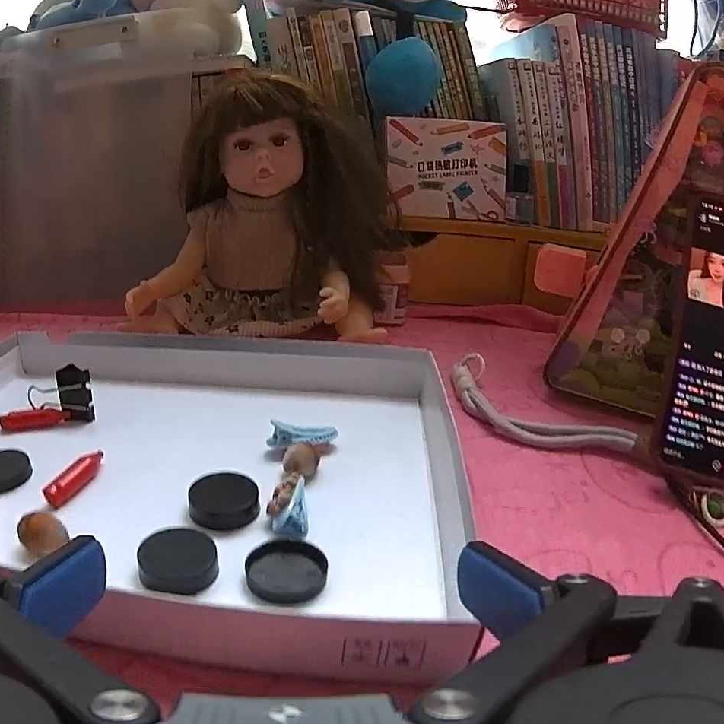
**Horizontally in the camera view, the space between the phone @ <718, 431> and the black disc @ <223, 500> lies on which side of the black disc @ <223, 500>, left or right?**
right

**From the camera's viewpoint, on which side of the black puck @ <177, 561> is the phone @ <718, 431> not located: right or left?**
left

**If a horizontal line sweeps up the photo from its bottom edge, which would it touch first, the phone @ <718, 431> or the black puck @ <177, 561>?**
the black puck

